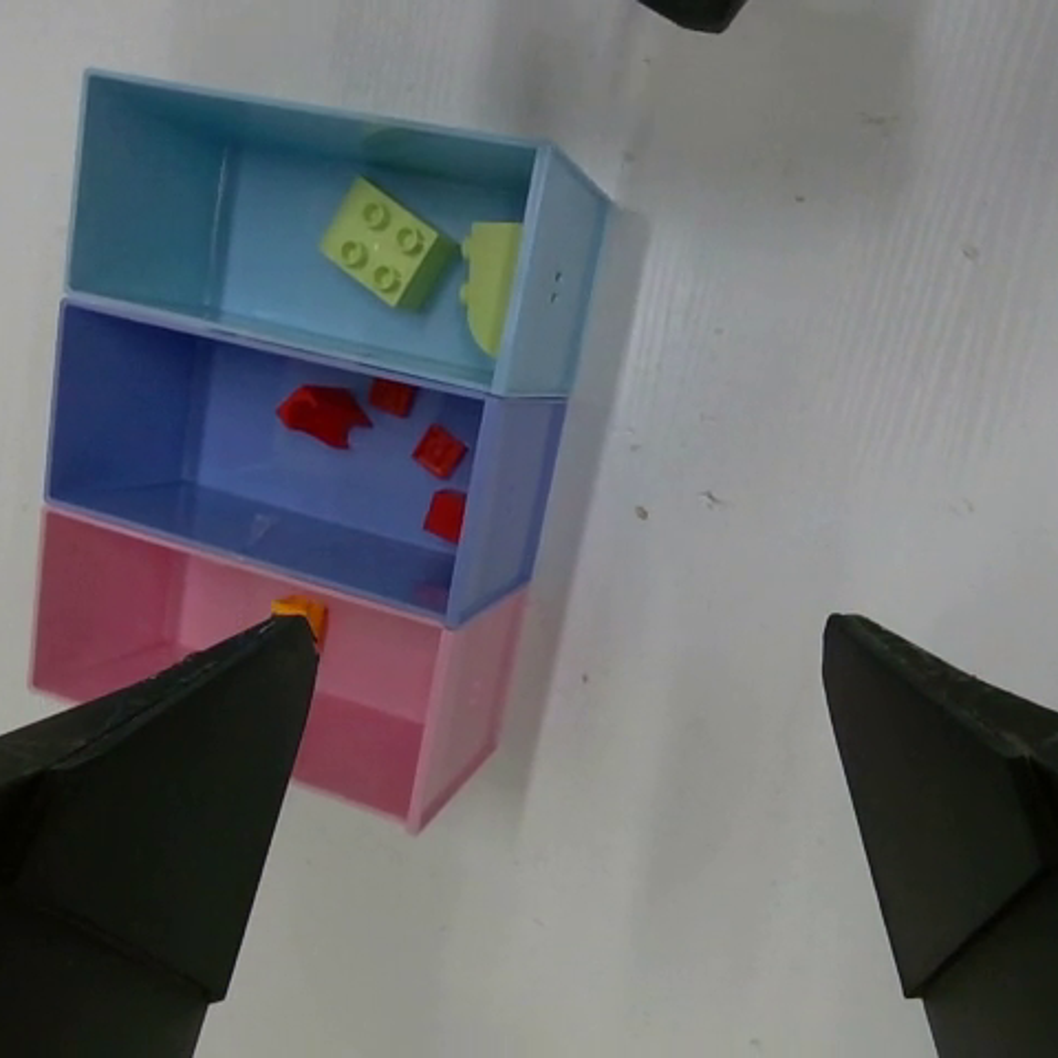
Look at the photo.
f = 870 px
Suppose the image is cut down the middle and the two halves trade places. Would the part of the medium blue bin at (208, 192) then sit in the left-hand half?
Answer:
no
Would swinging the camera right bring the medium blue bin at (208, 192) closer to the middle of the image?
Answer:
no
